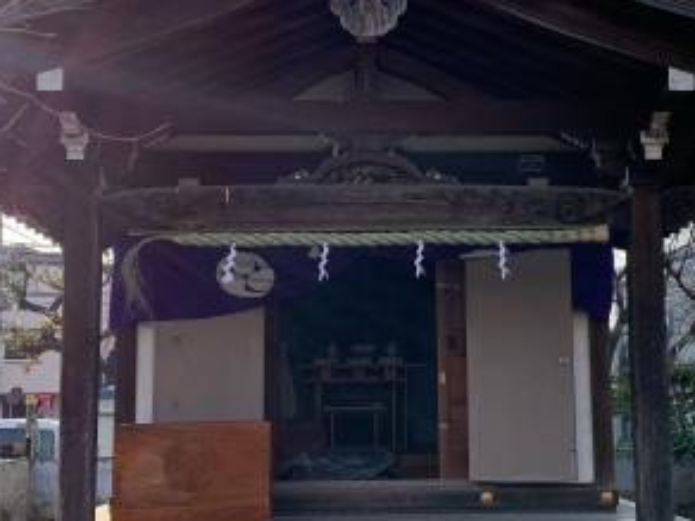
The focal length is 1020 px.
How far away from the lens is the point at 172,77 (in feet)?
23.0

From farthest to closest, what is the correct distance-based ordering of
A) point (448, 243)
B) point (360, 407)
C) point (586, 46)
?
point (360, 407)
point (448, 243)
point (586, 46)

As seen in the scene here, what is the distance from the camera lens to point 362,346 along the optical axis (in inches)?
461

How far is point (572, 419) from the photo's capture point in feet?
28.5

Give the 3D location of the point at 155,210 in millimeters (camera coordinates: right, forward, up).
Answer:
(-1296, 7065, 338)

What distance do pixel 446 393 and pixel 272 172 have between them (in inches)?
96.5

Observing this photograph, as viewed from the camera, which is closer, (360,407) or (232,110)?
(232,110)

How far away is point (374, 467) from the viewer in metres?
9.96

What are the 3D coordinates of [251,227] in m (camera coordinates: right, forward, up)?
(-0.67, 7.21, 0.23)

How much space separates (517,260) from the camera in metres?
8.88

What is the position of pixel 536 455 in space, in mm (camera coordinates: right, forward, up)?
(1615, 8631, -1664)

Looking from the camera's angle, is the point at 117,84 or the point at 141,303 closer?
the point at 117,84

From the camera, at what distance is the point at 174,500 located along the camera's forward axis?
7.77 meters

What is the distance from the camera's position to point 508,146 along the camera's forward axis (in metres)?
8.74

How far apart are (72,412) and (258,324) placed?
2.57m

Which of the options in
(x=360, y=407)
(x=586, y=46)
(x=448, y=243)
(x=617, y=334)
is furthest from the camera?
(x=617, y=334)

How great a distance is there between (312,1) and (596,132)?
215cm

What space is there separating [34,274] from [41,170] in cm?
1430

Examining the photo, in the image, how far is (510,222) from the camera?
7112 mm

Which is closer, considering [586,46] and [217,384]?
[586,46]

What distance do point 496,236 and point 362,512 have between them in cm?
256

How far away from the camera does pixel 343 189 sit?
6973mm

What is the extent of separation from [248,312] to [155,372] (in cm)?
95
